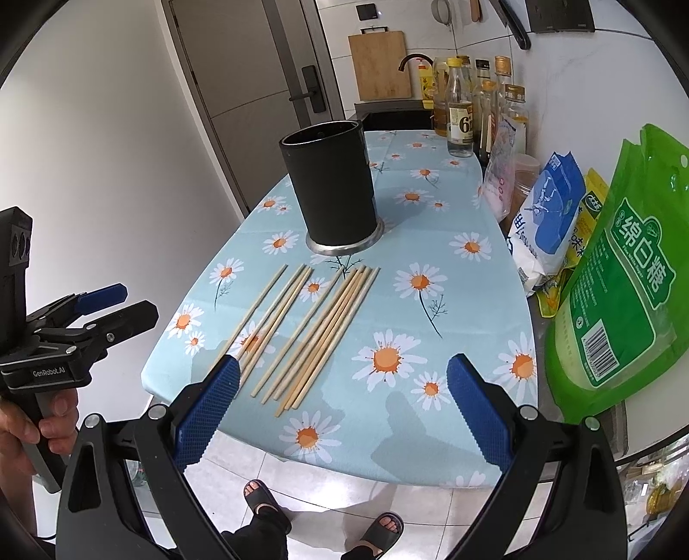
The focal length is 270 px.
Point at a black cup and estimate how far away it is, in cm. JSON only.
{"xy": [326, 156], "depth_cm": 27.0}
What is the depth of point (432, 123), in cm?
101.3
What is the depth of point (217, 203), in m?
1.67
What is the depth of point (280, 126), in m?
1.31
